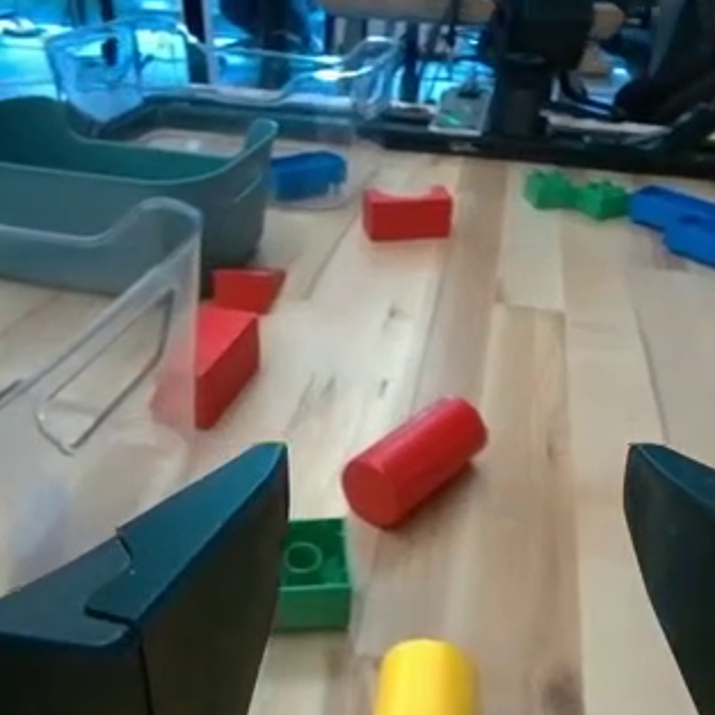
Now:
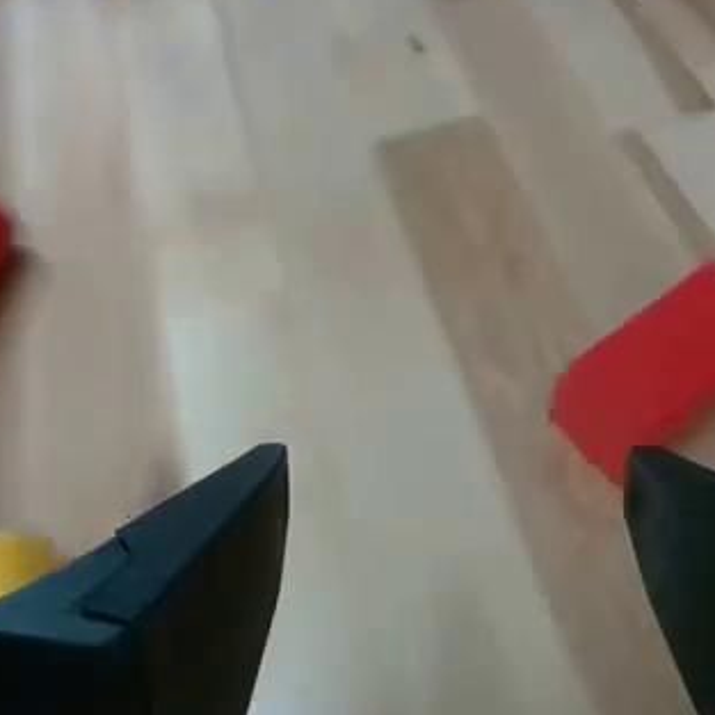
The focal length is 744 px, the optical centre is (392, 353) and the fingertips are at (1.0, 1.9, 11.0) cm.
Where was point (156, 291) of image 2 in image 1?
[575, 535]
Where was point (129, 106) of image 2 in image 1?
[569, 399]
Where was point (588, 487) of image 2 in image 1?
out of view
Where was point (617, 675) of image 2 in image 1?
out of view
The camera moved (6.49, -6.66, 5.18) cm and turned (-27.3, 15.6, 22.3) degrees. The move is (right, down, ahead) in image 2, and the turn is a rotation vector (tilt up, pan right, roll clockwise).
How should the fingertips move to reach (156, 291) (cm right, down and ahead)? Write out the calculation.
Match in image 1: (575, 535)
Lens distortion: small
Corrected for the turn = (575, 535) rotated by (27.3, -15.6, -22.3) degrees = (356, 137)
Shift in x = 356 − 156 = 200 px
Pixels from centre = 356 − 392 = -36 px
Depth = (focal length × move right − pixels from centre × move ahead) / shift = (744 × 6.49 − (-36) × 5.18) / 200 = (4828.56 − (-186.48)) / 200 = 5015.04 / 200 = 25.1 cm
Right of the camera = (x − centre x) × depth / focal length = (156 − 392) × 25.1 / 744 = -8.0 cm
Down from the camera = (y − centre y) × depth / focal length = (291 − 353) × 25.1 / 744 = -2.1 cm
Offset = (right, down, depth) − fingertips = (-8.0, -2.1, 25.1) − (1.0, 1.9, 11.0) = (-9.0, -4.0, 14.1) cm
Between the fingers? no
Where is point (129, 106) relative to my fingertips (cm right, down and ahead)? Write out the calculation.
Match in image 1: (569, 399)
Lens distortion: small
Corrected for the turn = (569, 399) rotated by (27.3, -15.6, -22.3) degrees = (303, -2)
Shift in x = 303 − 129 = 174 px
Pixels from centre = 303 − 392 = -89 px
Depth = (focal length × move right − pixels from centre × move ahead) / shift = (744 × 6.49 − (-89) × 5.18) / 174 = (4828.56 − (-461.02)) / 174 = 5289.58 / 174 = 30.4 cm
Right of the camera ≈ -10.9 cm
Down from the camera ≈ -10.2 cm
Offset = (right, down, depth) − fingertips = (-10.9, -10.2, 30.4) − (1.0, 1.9, 11.0) = (-11.9, -12.1, 19.4) cm
Between the fingers? no
